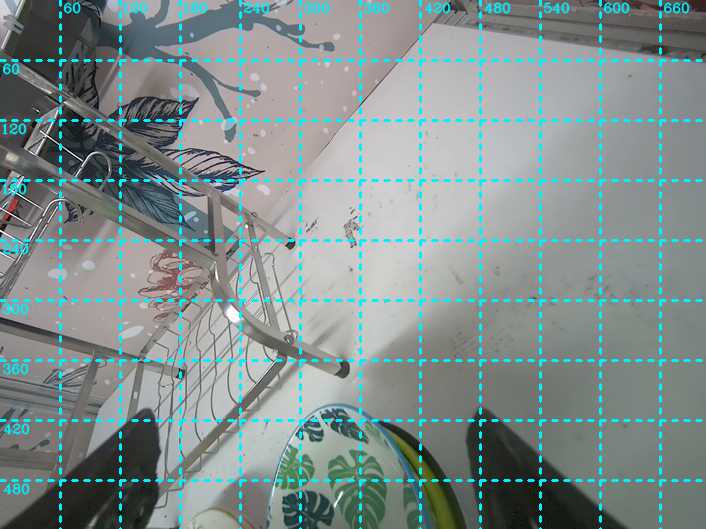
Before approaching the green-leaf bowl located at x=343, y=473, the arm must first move 2.2 centimetres right and 14.4 centimetres down.
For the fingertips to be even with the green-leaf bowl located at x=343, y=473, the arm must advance 6.6 centimetres.
